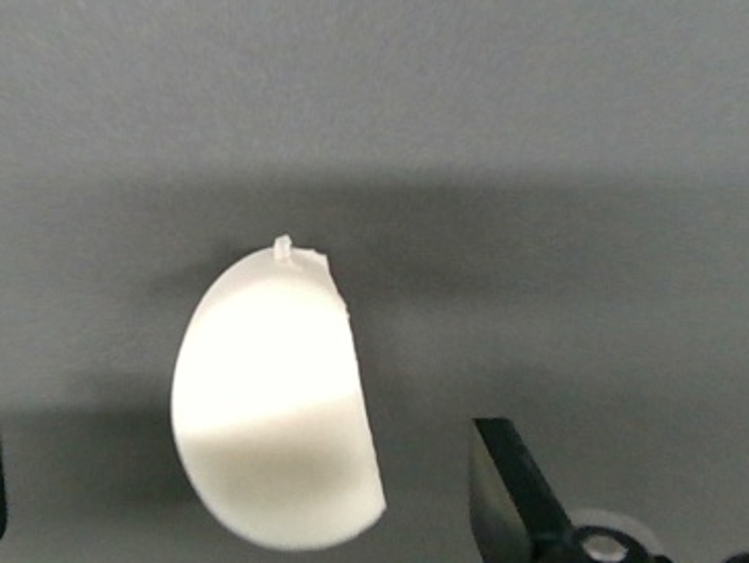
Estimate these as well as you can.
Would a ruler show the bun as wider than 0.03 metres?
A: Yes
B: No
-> A
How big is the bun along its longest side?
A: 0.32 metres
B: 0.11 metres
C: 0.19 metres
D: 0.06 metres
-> D
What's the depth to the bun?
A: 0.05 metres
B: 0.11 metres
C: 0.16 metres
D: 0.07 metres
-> C
